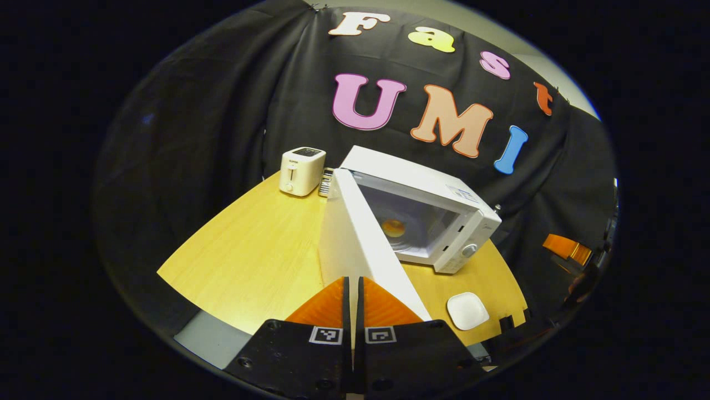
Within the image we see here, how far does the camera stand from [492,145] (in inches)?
25.71

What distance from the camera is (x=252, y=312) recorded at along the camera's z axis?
9.50 inches

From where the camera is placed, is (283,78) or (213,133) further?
(283,78)

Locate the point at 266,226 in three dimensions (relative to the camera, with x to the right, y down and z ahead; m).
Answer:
(-0.266, 0.080, 0.485)

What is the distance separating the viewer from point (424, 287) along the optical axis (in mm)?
420

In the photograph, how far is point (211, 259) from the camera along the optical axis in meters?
0.30

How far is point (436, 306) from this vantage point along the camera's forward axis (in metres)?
0.36

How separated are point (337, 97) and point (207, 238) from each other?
83.8 centimetres

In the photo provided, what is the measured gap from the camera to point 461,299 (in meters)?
0.37

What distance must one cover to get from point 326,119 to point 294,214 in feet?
1.81

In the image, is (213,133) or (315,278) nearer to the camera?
(315,278)

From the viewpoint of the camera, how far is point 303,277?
36.9 centimetres

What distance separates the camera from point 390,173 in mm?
401

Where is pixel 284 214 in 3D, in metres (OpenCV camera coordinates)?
(-0.239, 0.043, 0.567)

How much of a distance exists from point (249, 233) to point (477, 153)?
1.01 m

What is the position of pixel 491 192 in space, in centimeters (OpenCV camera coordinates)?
(76.2, -7.0, 77.7)

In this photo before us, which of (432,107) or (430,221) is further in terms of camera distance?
(432,107)

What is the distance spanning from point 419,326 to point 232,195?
0.98m

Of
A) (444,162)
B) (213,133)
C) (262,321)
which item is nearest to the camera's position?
(262,321)

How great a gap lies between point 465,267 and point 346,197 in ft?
1.81

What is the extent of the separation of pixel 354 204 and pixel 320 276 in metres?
0.26

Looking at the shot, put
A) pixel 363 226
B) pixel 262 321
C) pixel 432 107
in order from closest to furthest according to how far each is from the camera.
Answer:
pixel 363 226
pixel 262 321
pixel 432 107

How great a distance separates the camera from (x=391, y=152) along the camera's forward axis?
79.8 cm
